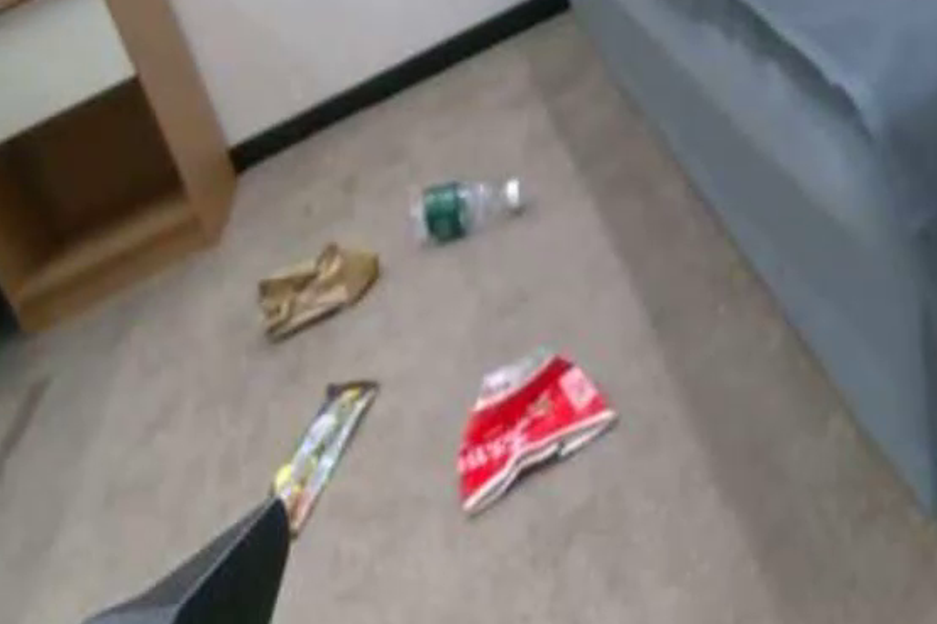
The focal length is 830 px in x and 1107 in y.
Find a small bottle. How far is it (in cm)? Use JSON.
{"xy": [452, 208], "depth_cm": 122.3}
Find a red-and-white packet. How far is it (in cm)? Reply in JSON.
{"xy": [536, 411], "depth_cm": 84.8}
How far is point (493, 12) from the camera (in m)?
1.855
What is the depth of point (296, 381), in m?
1.114
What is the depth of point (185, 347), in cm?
131.3
